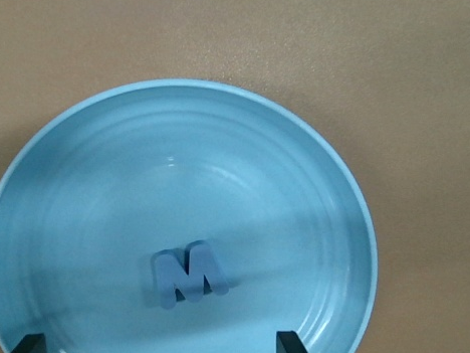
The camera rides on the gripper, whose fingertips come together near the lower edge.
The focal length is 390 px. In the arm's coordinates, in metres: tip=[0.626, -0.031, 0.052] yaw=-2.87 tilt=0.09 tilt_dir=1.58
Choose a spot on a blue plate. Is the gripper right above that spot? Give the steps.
Blue plate: pixel (158, 166)
Spot straight below the gripper: (168, 292)
Error right in the image ≈ -0.004 m
Error up in the image ≈ 0.067 m
Image right, in the arm's axes = (cos(yaw), sin(yaw)) = (cos(-2.87), sin(-2.87)) = (-0.963, -0.268)
Image up, in the arm's axes = (-sin(yaw), cos(yaw)) = (0.268, -0.963)
Move = error right × image right + error up × image up = -0.004 × (-0.963, -0.268) + 0.067 × (0.268, -0.963) = (0.022, -0.063) m
Goal = tip + move = (0.626, -0.031) + (0.022, -0.063) = (0.648, -0.094) m
Distance to move = √(0.022² + (-0.063)²) = 0.067 m
Lined up (within 0.02 m)? 0.067 ≥ 0.02, so no
